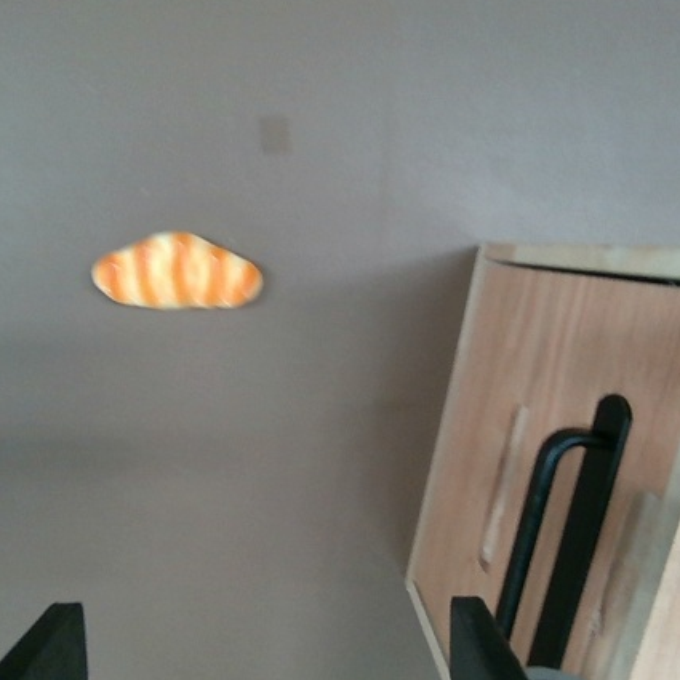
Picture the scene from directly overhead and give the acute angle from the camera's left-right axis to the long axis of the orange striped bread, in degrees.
around 1 deg
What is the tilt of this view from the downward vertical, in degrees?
around 11 deg
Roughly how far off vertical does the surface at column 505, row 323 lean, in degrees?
around 0 deg
